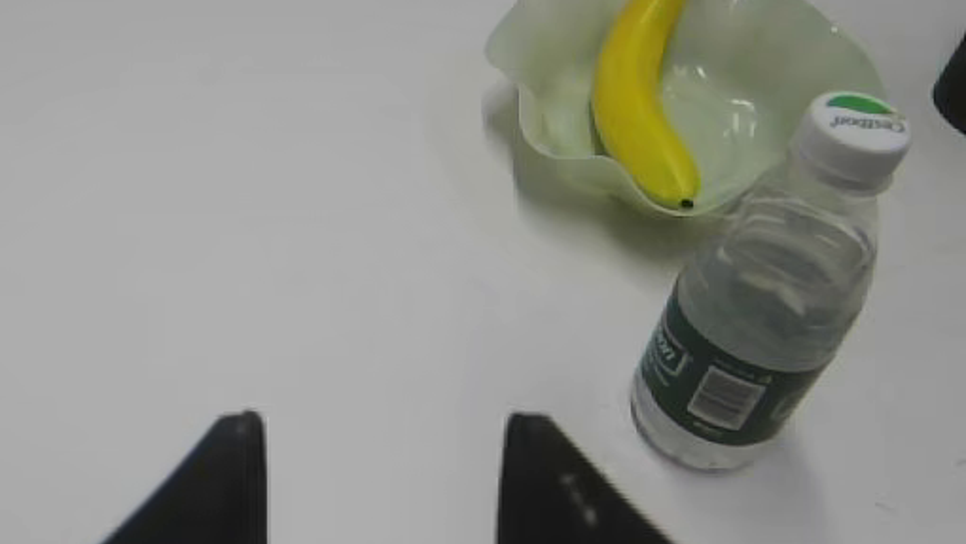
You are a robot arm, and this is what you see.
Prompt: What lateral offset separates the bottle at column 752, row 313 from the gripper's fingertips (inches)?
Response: 5.3 in to the right

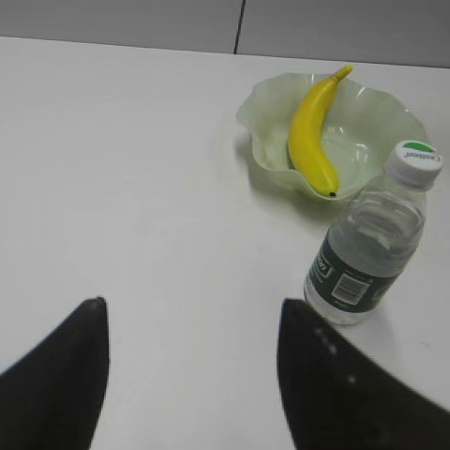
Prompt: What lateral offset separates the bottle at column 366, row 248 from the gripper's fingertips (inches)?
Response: 5.0 in to the right

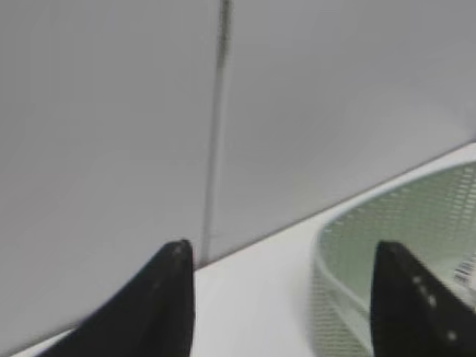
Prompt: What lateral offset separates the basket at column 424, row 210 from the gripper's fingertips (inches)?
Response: 4.5 in to the right

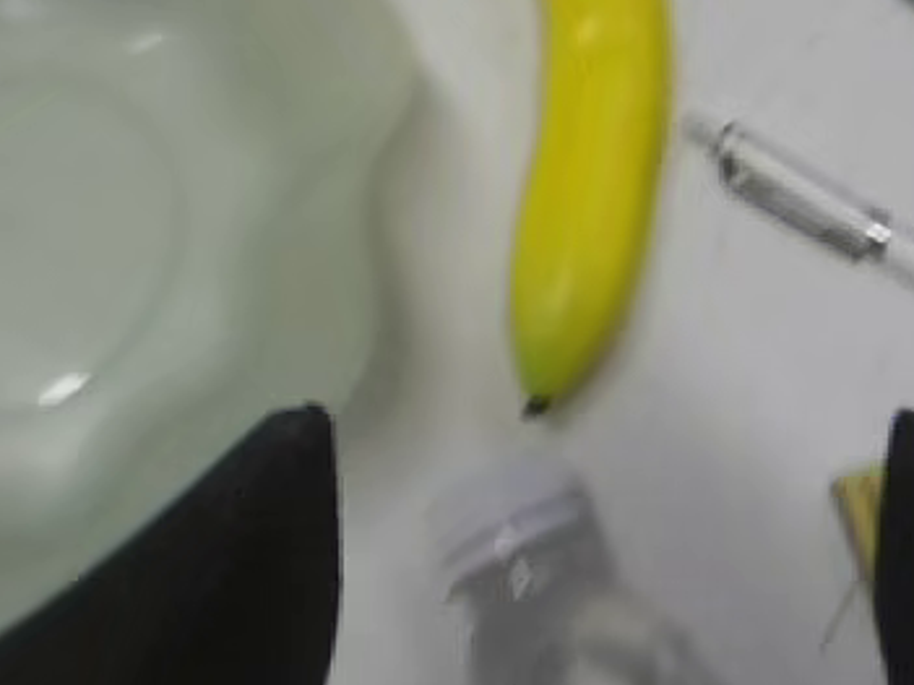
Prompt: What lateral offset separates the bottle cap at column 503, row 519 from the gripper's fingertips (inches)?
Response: 0.7 in to the left

